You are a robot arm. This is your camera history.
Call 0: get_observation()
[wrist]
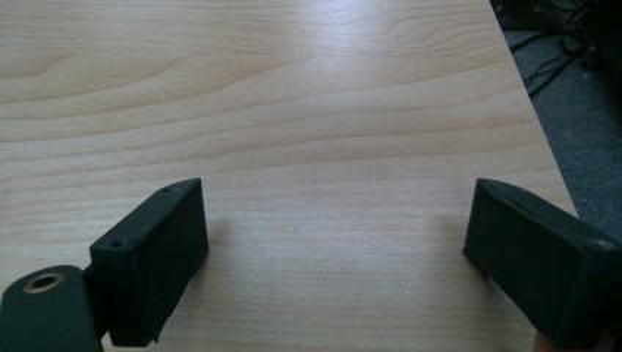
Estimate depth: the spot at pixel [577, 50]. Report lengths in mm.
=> ~1196 mm
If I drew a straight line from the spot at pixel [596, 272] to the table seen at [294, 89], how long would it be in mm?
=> ~109 mm
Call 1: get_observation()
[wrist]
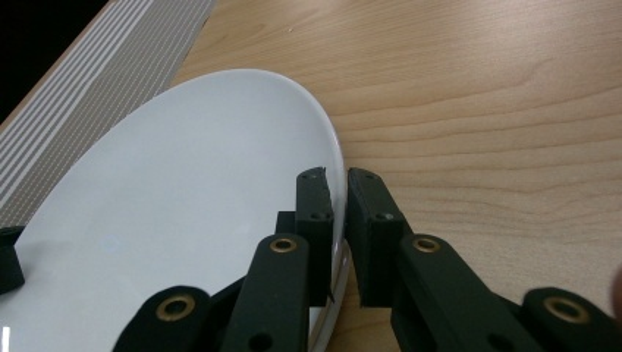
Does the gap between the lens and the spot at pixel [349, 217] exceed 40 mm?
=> yep
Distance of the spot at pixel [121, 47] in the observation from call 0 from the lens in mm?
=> ~144 mm
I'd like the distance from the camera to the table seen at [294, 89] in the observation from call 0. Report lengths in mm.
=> ~132 mm
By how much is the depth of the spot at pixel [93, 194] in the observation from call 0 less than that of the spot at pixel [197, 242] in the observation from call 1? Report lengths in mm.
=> 59 mm
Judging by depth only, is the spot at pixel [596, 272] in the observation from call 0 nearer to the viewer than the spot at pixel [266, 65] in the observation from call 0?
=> yep
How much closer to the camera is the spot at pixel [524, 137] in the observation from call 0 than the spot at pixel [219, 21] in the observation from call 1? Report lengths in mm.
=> 192 mm
